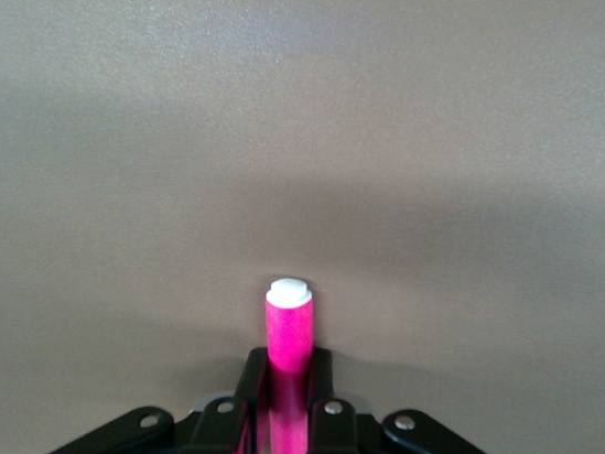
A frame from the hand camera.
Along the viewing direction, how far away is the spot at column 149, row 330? approx. 15.9 centimetres
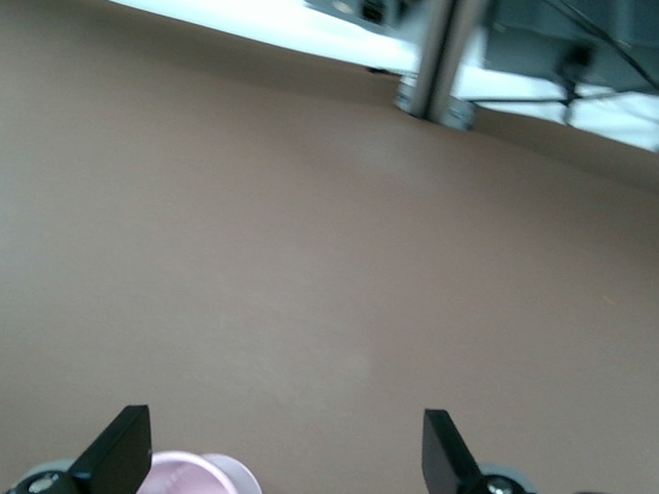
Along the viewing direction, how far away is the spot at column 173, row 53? approx. 54.2 centimetres
